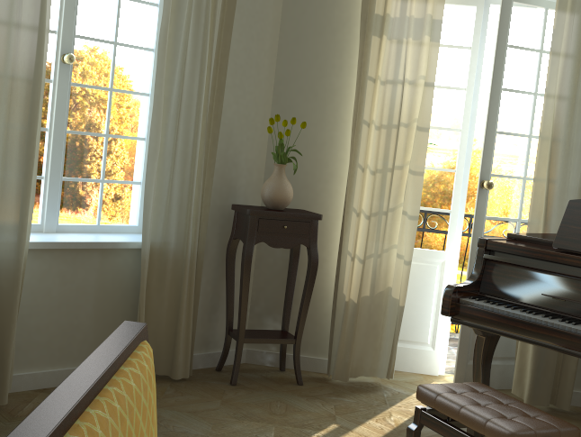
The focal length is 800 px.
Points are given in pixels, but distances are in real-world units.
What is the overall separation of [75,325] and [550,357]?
3.06 meters

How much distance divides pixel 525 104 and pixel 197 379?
9.45 ft

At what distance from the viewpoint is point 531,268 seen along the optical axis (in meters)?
4.13

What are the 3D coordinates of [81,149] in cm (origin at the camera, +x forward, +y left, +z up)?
(485, 130, 43)

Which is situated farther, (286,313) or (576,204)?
(286,313)

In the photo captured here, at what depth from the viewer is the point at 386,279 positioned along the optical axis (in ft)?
17.9

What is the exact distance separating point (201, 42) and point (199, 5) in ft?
0.71

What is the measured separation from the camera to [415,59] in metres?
5.25

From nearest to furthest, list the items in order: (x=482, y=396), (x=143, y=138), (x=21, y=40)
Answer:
(x=482, y=396) < (x=21, y=40) < (x=143, y=138)

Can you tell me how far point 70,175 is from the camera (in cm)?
482

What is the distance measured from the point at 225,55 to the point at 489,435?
2.78 m

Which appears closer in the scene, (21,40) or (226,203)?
(21,40)

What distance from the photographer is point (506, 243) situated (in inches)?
166

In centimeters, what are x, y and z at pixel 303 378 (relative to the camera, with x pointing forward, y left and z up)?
(540, -8, -107)

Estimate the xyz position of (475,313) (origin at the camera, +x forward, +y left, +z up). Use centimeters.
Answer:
(409, -92, -47)

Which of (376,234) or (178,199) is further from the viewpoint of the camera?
(376,234)

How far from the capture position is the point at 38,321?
446cm

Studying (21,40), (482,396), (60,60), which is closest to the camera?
(482,396)

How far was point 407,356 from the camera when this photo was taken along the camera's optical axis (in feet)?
19.3

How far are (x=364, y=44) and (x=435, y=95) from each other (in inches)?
30.8

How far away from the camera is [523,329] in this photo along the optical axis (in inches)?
154

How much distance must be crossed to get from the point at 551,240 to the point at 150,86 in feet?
8.54

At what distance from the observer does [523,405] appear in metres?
3.44
